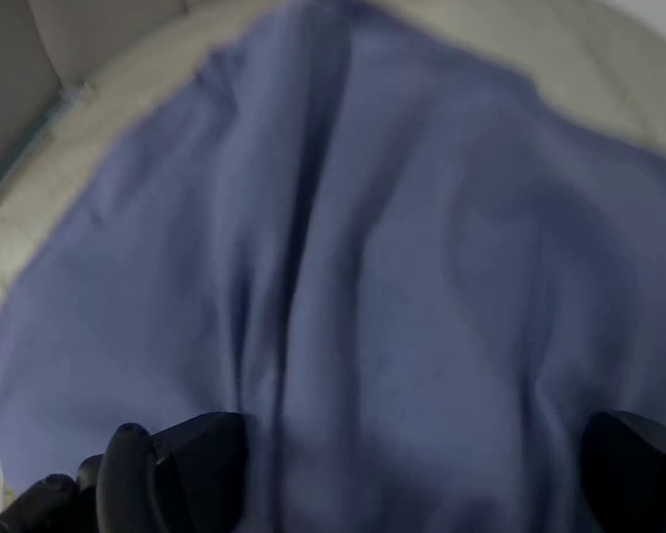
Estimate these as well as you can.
<question>Estimate the camera's range to pixel (x=175, y=39).
1. 96.9 centimetres
2. 48.7 centimetres
3. 24.5 centimetres</question>
<answer>3</answer>
<question>What's the depth of pixel (x=563, y=101) in this frame?
1. 8.1 centimetres
2. 3.8 centimetres
3. 1.8 centimetres
4. 17.4 centimetres</question>
<answer>4</answer>
<question>For this image, determine the depth of pixel (x=171, y=64).
1. 21.5 centimetres
2. 12.4 centimetres
3. 37.3 centimetres</question>
<answer>1</answer>
<question>Need depth of pixel (x=232, y=12) from the camera.
1. 5.9 centimetres
2. 26.8 centimetres
3. 9.8 centimetres
4. 16.2 centimetres</question>
<answer>2</answer>
<question>Estimate the camera's range to pixel (x=479, y=51).
1. 20.5 centimetres
2. 9.8 centimetres</question>
<answer>1</answer>
<question>Tell me the distance from the viewpoint to pixel (x=578, y=69).
1. 20.3 centimetres
2. 39.9 centimetres</question>
<answer>1</answer>
